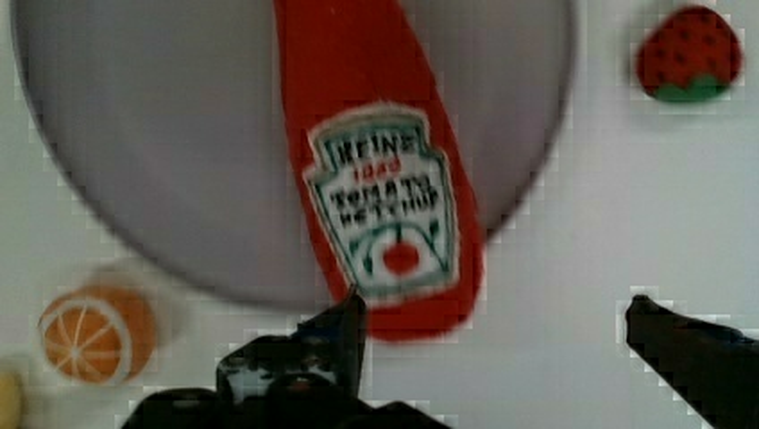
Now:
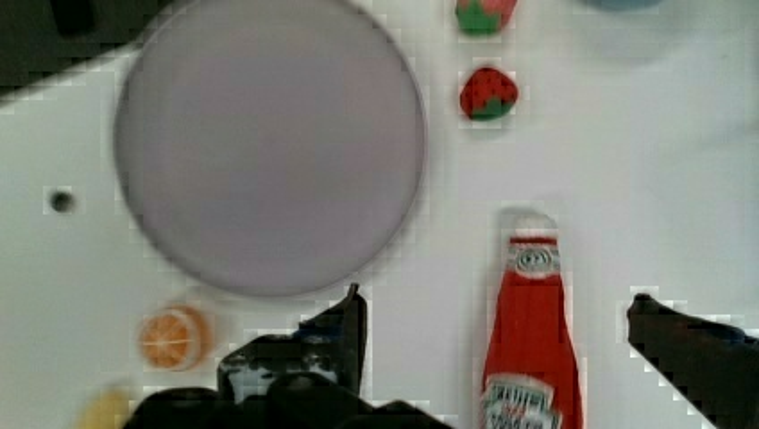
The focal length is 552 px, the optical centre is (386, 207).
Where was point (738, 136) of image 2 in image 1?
out of view
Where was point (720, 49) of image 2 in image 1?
out of view
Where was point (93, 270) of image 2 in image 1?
out of view
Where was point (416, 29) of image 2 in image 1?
out of view
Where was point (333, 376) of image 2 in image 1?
on the gripper
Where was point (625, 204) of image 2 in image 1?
[679, 232]
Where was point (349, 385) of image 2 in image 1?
on the gripper
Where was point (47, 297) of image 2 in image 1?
out of view
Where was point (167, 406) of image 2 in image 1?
on the gripper
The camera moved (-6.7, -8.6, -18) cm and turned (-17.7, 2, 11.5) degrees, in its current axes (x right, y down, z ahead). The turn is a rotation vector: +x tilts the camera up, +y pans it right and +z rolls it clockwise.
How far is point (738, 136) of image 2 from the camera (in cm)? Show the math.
Same point in image 1: out of view, so can't triangulate
Depth ≈ 41.0 cm
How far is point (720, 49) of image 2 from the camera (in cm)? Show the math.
Same point in image 1: out of view, so can't triangulate
Depth ≈ 40.0 cm
